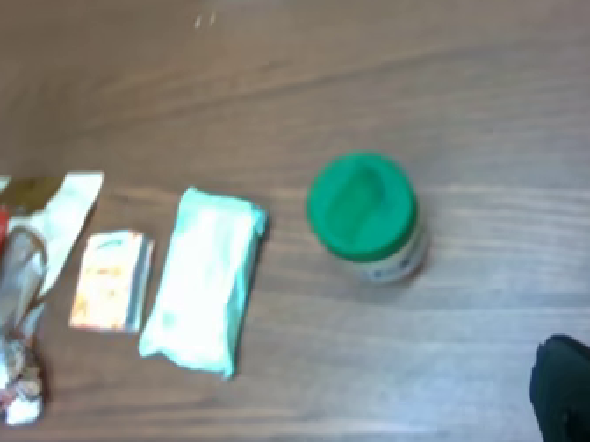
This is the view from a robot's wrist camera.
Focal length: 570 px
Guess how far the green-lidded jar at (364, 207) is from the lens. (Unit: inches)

13.4 in

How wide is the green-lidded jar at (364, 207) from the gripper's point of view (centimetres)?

6.2 cm

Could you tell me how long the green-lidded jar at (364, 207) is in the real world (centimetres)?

9.0 cm

